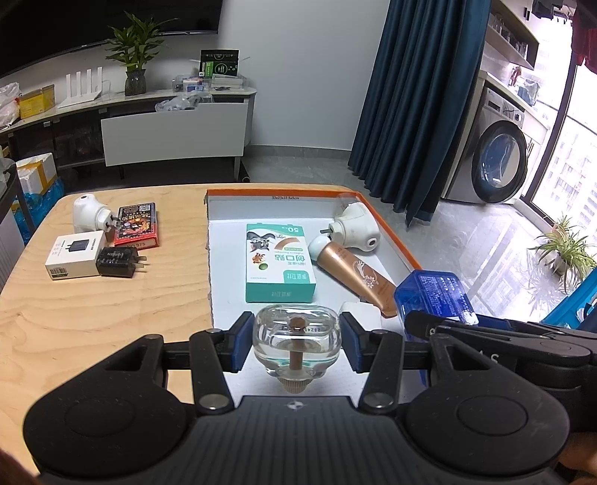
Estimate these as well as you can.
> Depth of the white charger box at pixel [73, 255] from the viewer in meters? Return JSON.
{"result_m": 0.25}
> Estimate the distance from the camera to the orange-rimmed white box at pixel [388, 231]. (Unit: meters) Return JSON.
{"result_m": 0.36}
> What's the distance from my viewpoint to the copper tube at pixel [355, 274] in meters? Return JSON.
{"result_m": 0.31}
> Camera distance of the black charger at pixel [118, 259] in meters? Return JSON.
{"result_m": 0.27}
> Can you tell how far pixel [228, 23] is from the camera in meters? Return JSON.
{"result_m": 1.03}
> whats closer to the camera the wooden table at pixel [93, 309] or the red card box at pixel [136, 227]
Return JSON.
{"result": "wooden table"}
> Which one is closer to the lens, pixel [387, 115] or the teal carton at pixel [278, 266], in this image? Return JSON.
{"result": "teal carton at pixel [278, 266]"}
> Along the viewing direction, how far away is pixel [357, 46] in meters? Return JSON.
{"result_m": 1.28}
